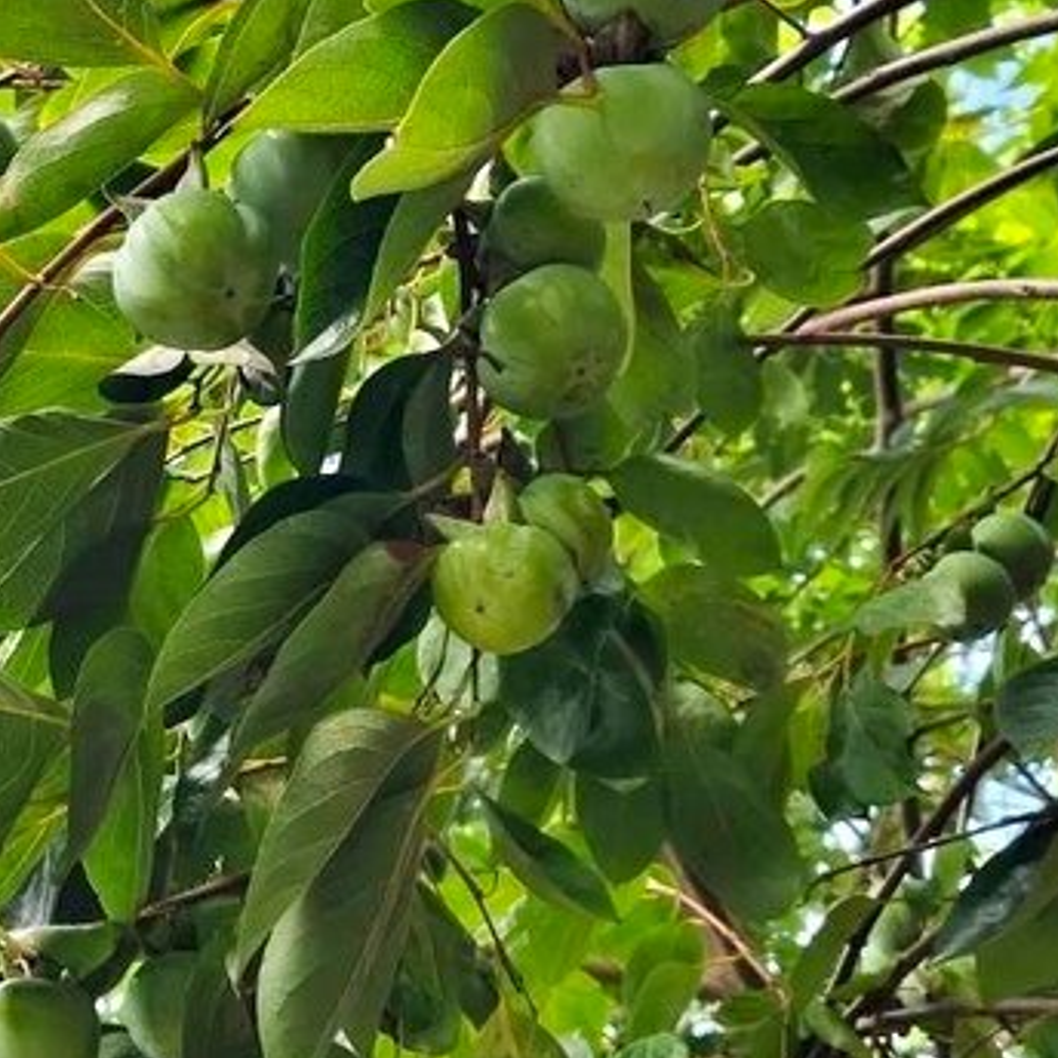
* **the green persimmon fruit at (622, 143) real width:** 4 cm
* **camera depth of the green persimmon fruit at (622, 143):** 66 cm
